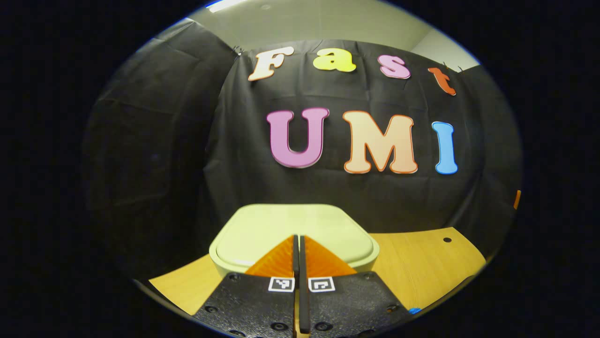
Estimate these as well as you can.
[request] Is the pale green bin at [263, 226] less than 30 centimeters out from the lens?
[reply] Yes.
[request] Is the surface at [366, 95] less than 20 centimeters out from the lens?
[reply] No.
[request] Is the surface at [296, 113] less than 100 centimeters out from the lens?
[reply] Yes.
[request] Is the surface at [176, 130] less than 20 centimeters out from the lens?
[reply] No.
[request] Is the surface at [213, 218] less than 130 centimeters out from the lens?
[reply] Yes.
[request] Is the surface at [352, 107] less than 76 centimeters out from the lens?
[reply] Yes.
